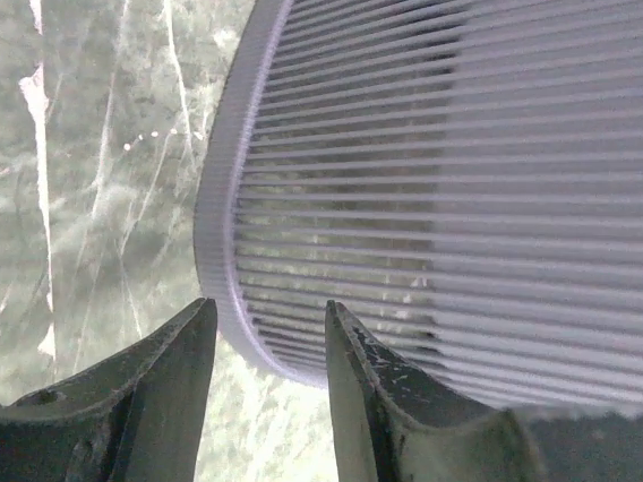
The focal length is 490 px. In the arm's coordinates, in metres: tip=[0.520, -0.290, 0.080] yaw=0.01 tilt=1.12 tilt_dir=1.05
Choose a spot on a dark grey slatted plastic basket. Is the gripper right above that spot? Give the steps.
Dark grey slatted plastic basket: pixel (489, 162)
Where the gripper would land: (154, 292)
Gap right in the picture: about 0.034 m
Gap up in the picture: about 0.044 m
Picture right, in the arm's axes = (cos(yaw), sin(yaw)) = (cos(0.01), sin(0.01)) = (1.000, 0.010)
Picture up, in the arm's axes = (-sin(yaw), cos(yaw)) = (-0.010, 1.000)
Move = gap right * picture right + gap up * picture up = 0.034 * (1.000, 0.010) + 0.044 * (-0.010, 1.000) = (0.034, 0.044) m
Goal = tip + move = (0.520, -0.290) + (0.034, 0.044) = (0.554, -0.246) m
Distance to move = sqrt(0.034^2 + 0.044^2) = 0.056 m
Lined up (within 0.02 m)? 0.056 >= 0.02, so no
